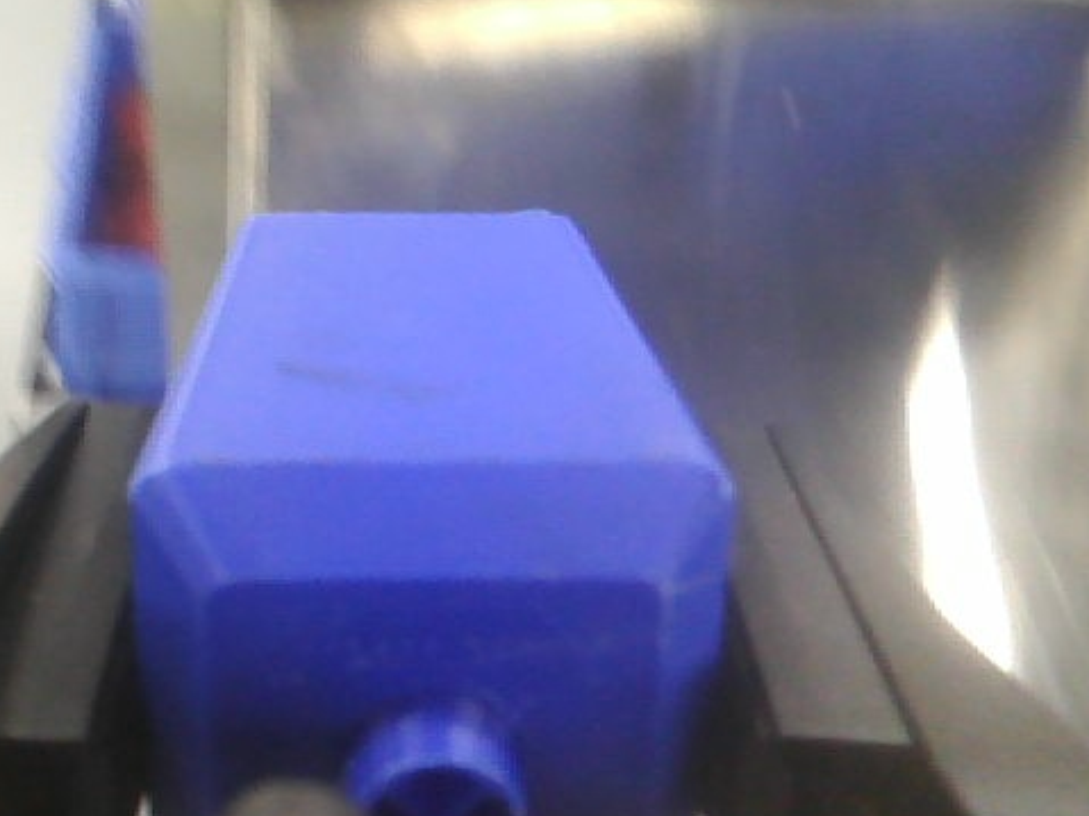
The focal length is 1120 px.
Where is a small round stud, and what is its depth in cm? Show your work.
Location: (442, 755)
Edge pixels: (346, 777), (519, 777)
Size in pixels = 519 - 346 = 173 px
Real size ≈ 1.2 cm
Depth = focal length * real size / size in pixels = 1120 * 1.2 / 173 = 7.8 cm
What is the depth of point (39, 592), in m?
0.087
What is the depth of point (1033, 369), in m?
0.404
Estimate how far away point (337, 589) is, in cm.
7.5
